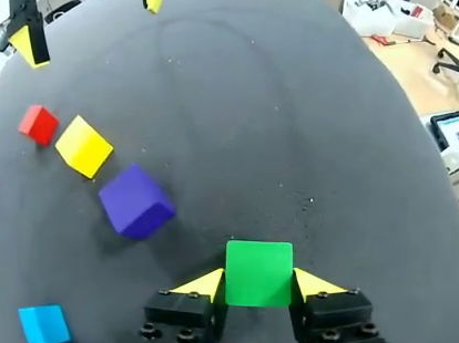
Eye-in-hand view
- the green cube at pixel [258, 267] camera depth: 0.104 meters
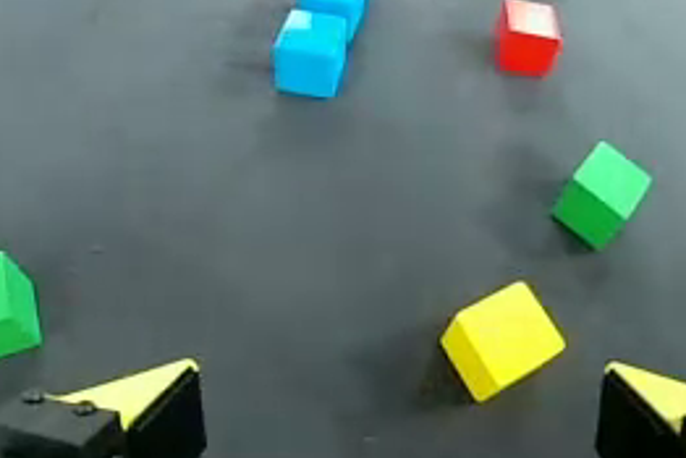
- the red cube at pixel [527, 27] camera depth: 0.284 meters
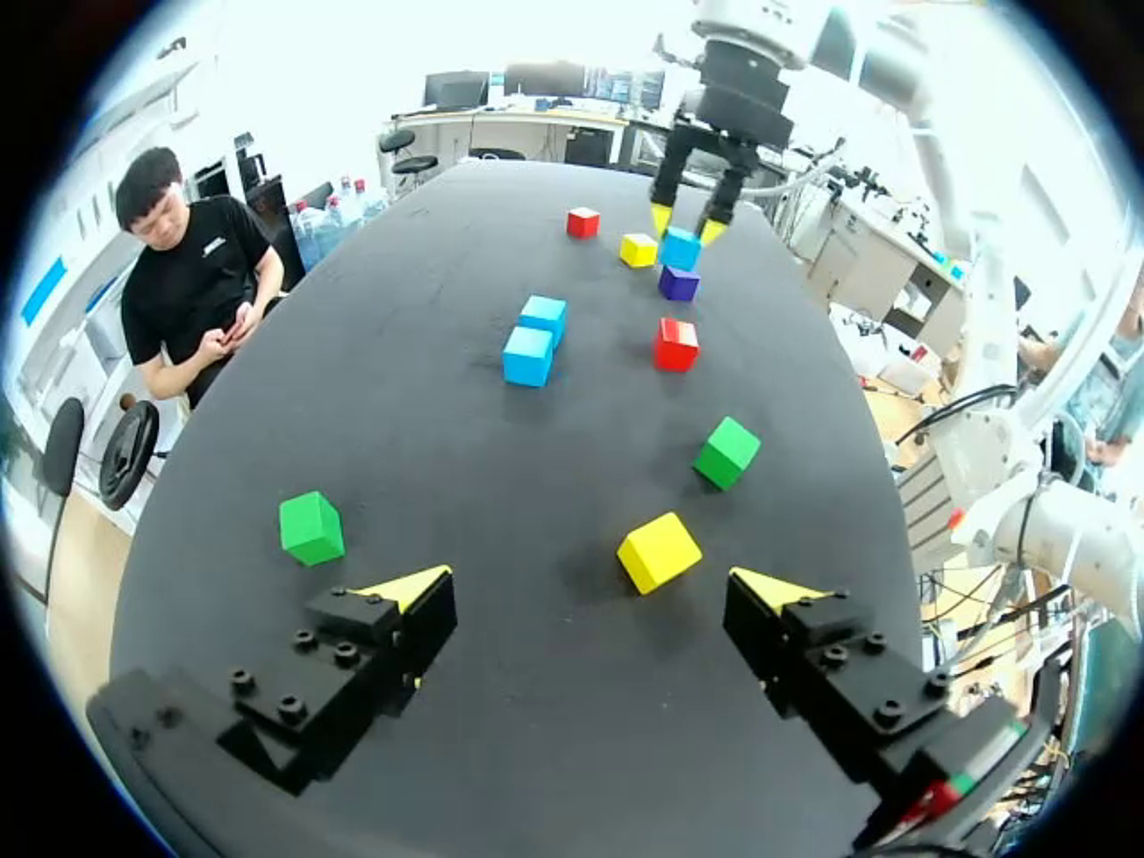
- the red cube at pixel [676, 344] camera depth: 0.283 meters
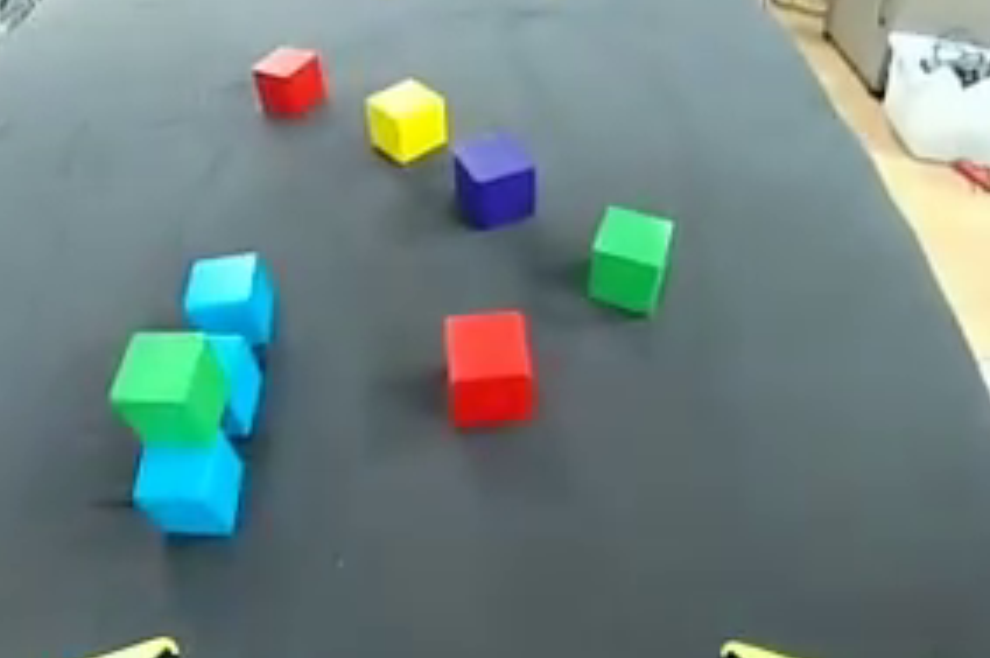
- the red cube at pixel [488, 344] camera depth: 0.273 meters
